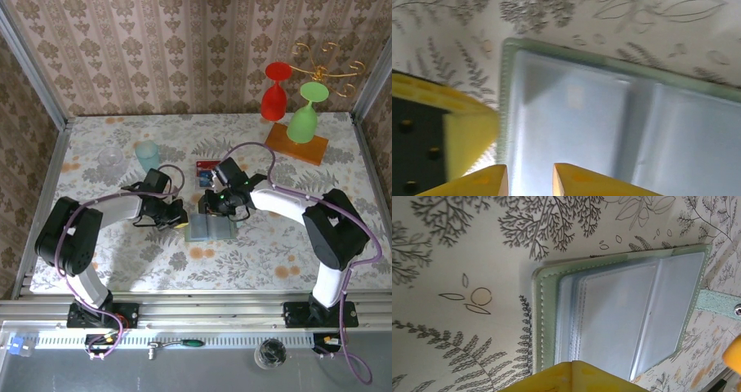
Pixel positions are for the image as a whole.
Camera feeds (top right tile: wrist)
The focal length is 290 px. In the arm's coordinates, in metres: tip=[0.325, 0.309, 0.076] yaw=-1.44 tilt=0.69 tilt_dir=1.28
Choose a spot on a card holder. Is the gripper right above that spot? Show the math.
Card holder: pixel (643, 127)
Spot straight below the gripper: (598, 126)
Error right in the picture ≈ 0.021 m
Error up in the picture ≈ 0.004 m
Picture right, in the arm's axes = (cos(yaw), sin(yaw)) = (cos(-1.44), sin(-1.44)) = (0.130, -0.991)
Picture up, in the arm's axes = (-sin(yaw), cos(yaw)) = (0.991, 0.130)
Move = error right · picture right + error up · picture up = 0.021 · (0.130, -0.991) + 0.004 · (0.991, 0.130) = (0.007, -0.020) m
Goal = tip + move = (0.325, 0.309) + (0.007, -0.020) = (0.332, 0.289) m
Distance to move = √(0.007² + (-0.020)²) = 0.021 m
Lined up (within 0.02 m)? 0.021 ≥ 0.02, so no
